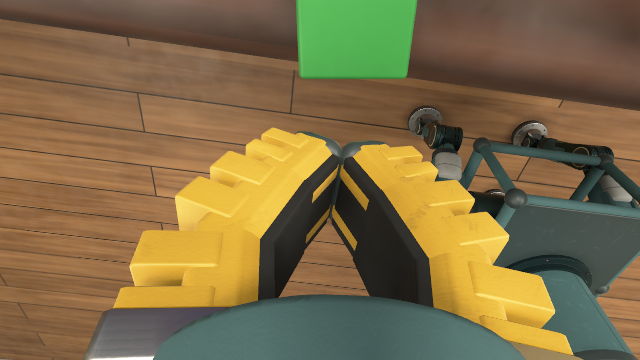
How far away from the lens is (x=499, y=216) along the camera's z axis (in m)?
0.621

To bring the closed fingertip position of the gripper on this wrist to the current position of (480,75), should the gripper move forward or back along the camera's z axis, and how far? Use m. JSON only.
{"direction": "forward", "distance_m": 0.069}

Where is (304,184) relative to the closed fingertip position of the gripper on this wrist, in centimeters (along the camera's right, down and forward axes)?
(-0.9, -0.3, -2.3)

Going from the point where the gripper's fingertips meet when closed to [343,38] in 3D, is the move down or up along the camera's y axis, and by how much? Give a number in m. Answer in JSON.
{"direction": "up", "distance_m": 0.057}

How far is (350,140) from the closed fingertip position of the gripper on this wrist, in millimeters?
996

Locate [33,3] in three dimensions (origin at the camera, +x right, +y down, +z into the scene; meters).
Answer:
(-0.138, -0.085, 0.172)

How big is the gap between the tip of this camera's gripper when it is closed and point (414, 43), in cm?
10.0

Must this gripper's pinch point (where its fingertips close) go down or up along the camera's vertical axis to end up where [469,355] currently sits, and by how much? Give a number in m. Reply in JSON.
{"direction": "down", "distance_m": 0.017}

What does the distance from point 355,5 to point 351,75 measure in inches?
0.99

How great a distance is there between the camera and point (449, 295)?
70 millimetres

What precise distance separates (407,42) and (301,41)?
1.55 inches

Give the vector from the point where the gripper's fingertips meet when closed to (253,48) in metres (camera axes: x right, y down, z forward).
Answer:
(-0.040, -0.073, 0.069)

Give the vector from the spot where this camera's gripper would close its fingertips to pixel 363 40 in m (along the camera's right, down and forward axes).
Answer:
(0.011, -0.056, 0.015)

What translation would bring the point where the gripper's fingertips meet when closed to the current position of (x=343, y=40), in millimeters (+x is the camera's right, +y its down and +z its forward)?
(4, -56, 15)

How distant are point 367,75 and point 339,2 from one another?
2.9 cm

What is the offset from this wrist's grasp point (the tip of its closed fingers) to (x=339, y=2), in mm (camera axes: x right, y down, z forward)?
(2, -66, 7)

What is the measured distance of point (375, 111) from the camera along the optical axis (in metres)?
1.041

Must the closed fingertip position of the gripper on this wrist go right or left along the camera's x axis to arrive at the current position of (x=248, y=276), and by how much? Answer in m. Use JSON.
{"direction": "left", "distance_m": 0.019}

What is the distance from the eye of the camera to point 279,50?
18.6cm

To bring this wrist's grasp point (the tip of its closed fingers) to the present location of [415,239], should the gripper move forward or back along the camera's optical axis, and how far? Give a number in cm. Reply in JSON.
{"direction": "back", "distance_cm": 3.4}
